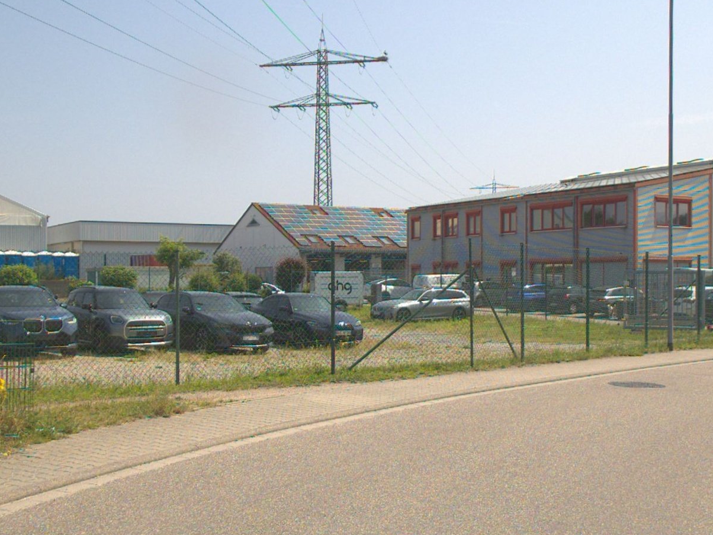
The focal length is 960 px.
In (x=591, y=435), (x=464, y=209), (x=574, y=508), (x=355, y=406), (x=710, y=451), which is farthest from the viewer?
(x=464, y=209)

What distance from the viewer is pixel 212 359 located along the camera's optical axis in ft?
76.1

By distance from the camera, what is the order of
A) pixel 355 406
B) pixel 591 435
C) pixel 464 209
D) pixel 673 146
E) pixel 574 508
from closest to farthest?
1. pixel 574 508
2. pixel 591 435
3. pixel 355 406
4. pixel 673 146
5. pixel 464 209

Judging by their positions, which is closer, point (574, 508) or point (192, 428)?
point (574, 508)

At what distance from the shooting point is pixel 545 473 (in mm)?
7795

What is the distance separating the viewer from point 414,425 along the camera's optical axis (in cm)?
1030

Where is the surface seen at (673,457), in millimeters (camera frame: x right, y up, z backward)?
(2916, -1668, -8724)

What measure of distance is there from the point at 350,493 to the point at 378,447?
185 centimetres

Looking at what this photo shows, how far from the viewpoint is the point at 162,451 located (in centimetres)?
834

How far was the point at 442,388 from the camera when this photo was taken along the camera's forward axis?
13122 mm

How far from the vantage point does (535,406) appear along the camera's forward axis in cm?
1181

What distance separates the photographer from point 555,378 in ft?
48.6

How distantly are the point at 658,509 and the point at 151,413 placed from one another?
5.55 metres

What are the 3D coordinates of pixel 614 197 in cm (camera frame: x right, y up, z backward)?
(1437, 370, -5315)

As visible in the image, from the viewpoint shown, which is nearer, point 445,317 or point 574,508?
point 574,508

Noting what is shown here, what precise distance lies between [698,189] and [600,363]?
4044cm

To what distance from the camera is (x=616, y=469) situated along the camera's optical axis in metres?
8.09

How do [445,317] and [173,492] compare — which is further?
[445,317]

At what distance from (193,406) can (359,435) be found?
239 cm

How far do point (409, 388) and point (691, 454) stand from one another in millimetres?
4813

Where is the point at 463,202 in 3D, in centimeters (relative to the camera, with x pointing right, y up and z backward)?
(735, 419, -6547)

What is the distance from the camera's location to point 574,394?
43.0 feet

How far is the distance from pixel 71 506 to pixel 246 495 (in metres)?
1.21
